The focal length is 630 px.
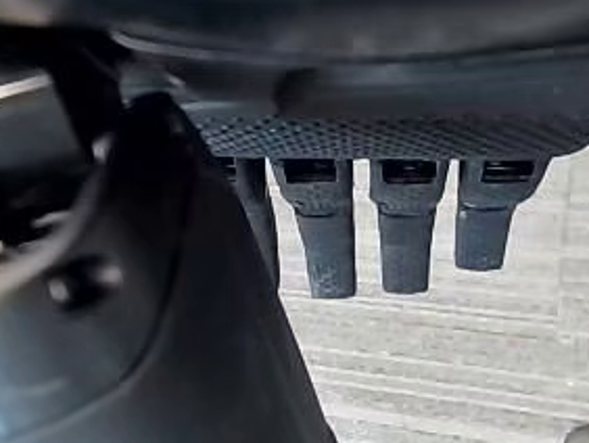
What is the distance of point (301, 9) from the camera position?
0.056 m

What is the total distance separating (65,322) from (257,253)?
0.025m

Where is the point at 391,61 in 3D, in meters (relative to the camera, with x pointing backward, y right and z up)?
(-0.062, 0.010, 0.016)

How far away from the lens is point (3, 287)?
0.050 meters

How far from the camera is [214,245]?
2.58 inches

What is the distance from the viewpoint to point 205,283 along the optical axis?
63 millimetres

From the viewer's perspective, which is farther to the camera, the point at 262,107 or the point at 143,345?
the point at 262,107

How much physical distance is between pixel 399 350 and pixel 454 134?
633 millimetres

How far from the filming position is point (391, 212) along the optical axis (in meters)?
0.163

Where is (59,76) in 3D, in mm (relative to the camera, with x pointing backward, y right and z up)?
(-57, -20, 12)

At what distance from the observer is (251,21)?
0.057 meters

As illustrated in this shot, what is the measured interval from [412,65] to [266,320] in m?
0.032

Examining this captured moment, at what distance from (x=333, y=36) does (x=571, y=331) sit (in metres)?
0.637

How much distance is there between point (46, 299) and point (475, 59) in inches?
1.76

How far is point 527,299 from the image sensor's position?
2.095ft

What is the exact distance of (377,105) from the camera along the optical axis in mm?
77

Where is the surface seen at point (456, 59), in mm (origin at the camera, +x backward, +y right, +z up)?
(-62, 17, 17)

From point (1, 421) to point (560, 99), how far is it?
6.4 cm

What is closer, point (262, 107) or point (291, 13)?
point (291, 13)

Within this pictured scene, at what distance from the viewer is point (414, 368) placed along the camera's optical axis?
27.01 inches
